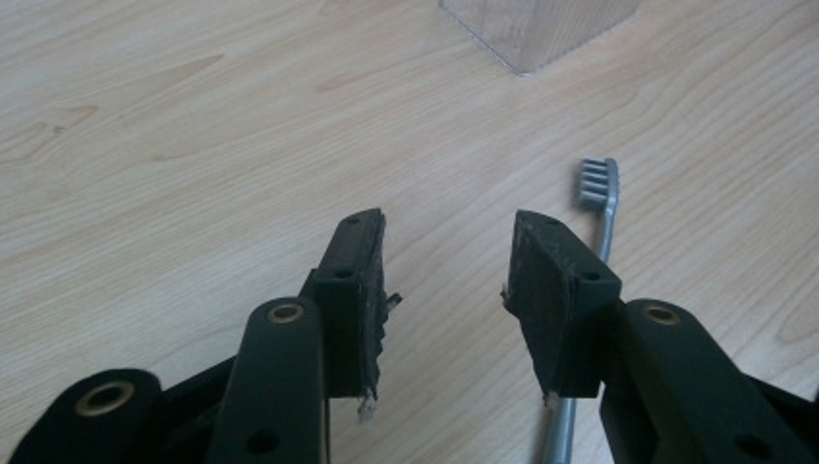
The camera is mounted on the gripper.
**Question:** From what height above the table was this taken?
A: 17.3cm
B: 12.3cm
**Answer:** A

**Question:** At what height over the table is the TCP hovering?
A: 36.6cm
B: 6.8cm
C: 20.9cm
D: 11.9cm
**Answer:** B

